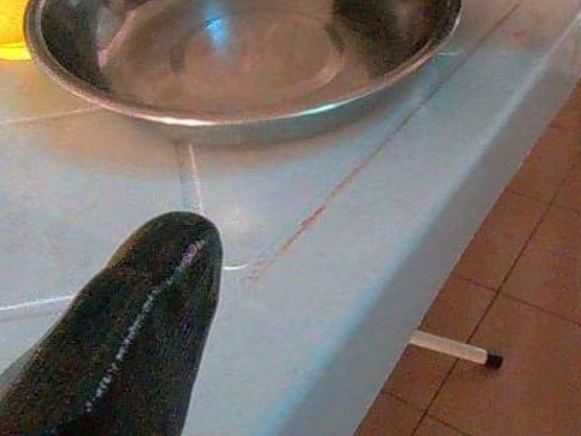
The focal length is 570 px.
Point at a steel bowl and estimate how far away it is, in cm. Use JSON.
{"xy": [201, 23], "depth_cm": 28.6}
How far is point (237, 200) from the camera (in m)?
0.19
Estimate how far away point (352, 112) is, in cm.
21.4
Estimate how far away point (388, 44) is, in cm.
26.4
